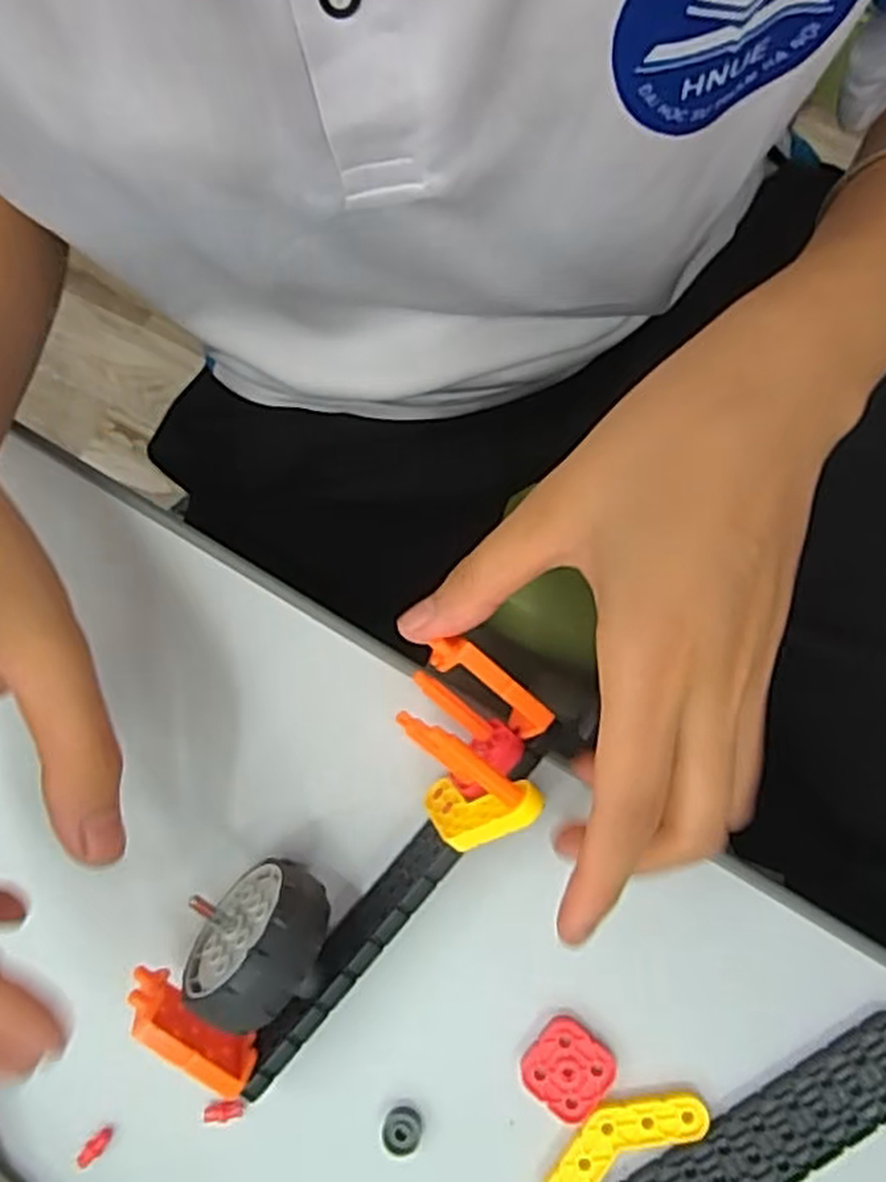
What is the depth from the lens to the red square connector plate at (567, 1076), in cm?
26.2
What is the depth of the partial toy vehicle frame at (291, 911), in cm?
25.4
